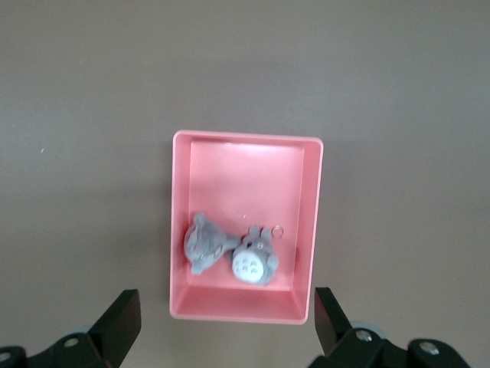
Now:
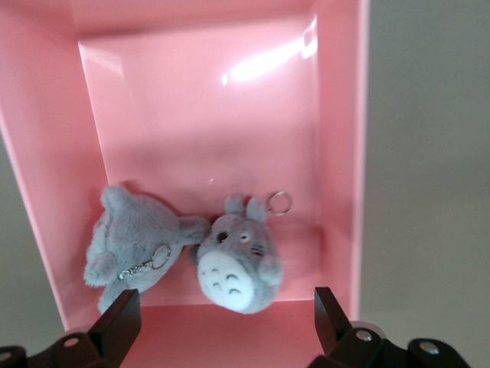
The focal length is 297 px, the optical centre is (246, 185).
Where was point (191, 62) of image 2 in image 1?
[244, 159]
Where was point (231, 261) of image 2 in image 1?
[253, 256]
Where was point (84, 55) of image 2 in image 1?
[192, 147]
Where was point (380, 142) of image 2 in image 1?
[329, 208]
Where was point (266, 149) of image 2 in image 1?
[274, 204]
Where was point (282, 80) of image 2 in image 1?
[286, 173]
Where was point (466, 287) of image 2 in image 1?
[370, 291]
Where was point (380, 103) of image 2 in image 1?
[330, 189]
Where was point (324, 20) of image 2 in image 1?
[307, 153]
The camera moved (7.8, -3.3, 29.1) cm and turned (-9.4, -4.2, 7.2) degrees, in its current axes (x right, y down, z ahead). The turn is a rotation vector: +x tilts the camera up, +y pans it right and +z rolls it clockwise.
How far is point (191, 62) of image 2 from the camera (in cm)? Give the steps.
Match in image 1: (244, 159)
Lens distortion: small
Corrected for the turn = (244, 159) rotated by (9.4, 4.2, -7.2) degrees = (260, 108)
Parallax in x = 260 - 191 = 69 px
Pixels from centre = 260 - 246 = 14 px
Depth = (focal length * move right - pixels from centre * move ahead) / parallax = (297 * 7.8 - 14 * 29.1) / 69 = (2316.6 - 407.4) / 69 = 1909.2 / 69 = 27.7 cm
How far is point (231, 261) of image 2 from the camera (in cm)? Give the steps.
Match in image 1: (253, 256)
Lens distortion: small
Corrected for the turn = (253, 256) rotated by (9.4, 4.2, -7.2) degrees = (280, 204)
Parallax in y = 204 - 261 = -57 px
Pixels from centre = 204 - 185 = 19 px
Depth = (focal length * move down - pixels from centre * move ahead) / parallax = (297 * (-3.3) - 19 * 29.1) / (-57) = (-980.1 - 552.9) / (-57) = -1533 / (-57) = 26.9 cm
